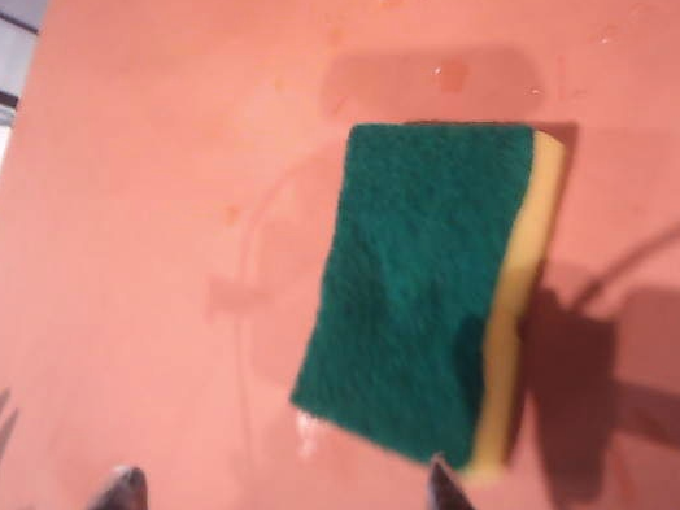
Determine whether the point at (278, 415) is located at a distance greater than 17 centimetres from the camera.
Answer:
Yep
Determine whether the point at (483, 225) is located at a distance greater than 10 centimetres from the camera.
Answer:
Yep
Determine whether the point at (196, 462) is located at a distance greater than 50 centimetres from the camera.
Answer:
Nope
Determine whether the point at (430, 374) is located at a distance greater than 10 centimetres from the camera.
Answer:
Yep
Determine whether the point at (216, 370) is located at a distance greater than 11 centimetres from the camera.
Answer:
Yep
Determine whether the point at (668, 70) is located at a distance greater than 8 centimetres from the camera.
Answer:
Yep
